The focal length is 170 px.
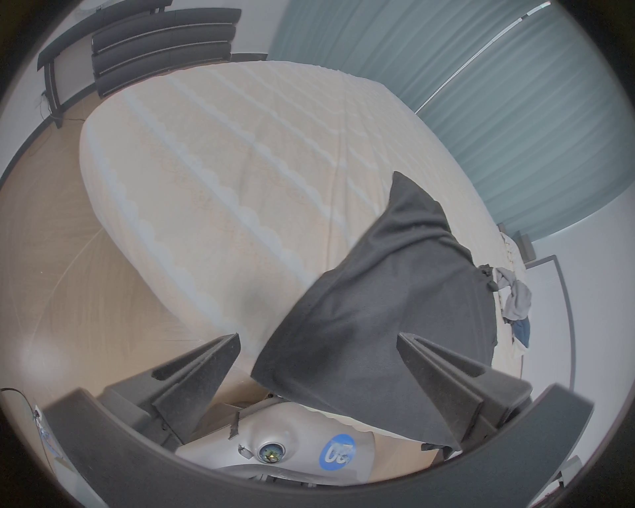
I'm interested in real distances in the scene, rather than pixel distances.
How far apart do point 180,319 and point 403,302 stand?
239 mm

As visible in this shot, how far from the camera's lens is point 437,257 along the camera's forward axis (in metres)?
0.26

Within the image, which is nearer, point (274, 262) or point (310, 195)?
point (274, 262)

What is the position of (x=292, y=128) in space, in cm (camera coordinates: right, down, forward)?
(-3.6, -18.9, 22.0)

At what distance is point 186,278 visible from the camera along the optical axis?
0.12 metres

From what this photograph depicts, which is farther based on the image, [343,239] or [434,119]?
[434,119]

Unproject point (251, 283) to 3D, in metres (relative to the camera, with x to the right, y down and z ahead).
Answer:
(-0.053, 0.024, 0.134)

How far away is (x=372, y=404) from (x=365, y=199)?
258 mm

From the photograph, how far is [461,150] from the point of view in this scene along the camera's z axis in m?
1.01

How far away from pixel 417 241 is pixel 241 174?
0.26 meters

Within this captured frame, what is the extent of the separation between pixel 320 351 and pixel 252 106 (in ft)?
1.10

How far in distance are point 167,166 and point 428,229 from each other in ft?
1.24

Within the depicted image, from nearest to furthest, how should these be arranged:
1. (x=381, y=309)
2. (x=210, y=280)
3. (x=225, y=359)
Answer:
1. (x=225, y=359)
2. (x=210, y=280)
3. (x=381, y=309)

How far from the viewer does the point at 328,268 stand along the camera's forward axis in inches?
6.73

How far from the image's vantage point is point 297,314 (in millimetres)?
142

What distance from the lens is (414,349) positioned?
0.07m

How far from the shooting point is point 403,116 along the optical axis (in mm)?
576

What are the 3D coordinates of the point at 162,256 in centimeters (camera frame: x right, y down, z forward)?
(-12.6, 0.1, 11.1)

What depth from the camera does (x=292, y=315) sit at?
141mm

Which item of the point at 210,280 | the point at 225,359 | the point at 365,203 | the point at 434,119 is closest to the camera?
the point at 225,359

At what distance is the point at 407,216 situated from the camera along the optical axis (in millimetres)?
247

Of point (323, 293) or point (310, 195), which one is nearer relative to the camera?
point (323, 293)

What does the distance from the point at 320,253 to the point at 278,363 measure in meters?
0.11
